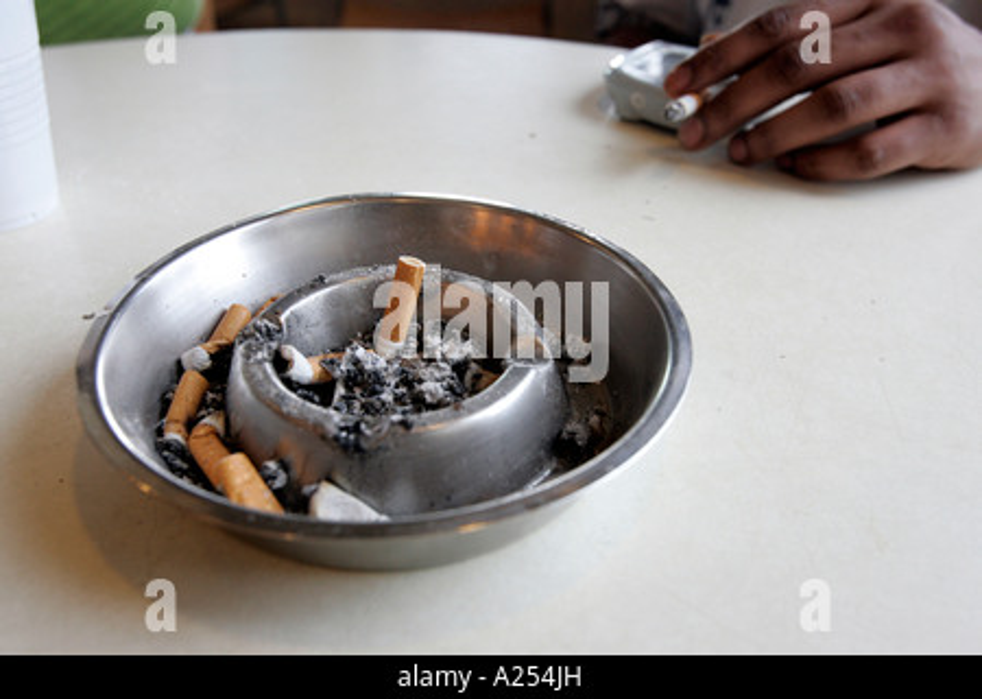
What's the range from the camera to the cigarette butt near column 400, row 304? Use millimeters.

Looking through the camera, the cigarette butt near column 400, row 304 is about 382 millimeters away.

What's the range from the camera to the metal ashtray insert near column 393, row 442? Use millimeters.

Looking through the camera, the metal ashtray insert near column 393, row 442 is about 340 millimeters away.

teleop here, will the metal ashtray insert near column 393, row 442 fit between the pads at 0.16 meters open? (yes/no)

Yes.

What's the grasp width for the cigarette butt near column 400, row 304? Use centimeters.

To grasp the cigarette butt near column 400, row 304, the gripper must open about 0.7 centimeters.

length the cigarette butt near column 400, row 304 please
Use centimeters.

Physically, the cigarette butt near column 400, row 304 is about 2.7 centimeters in length.

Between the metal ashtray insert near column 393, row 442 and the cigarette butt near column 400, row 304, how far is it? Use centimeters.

A straight line from the cigarette butt near column 400, row 304 to the metal ashtray insert near column 393, row 442 would be 5.4 centimeters long.

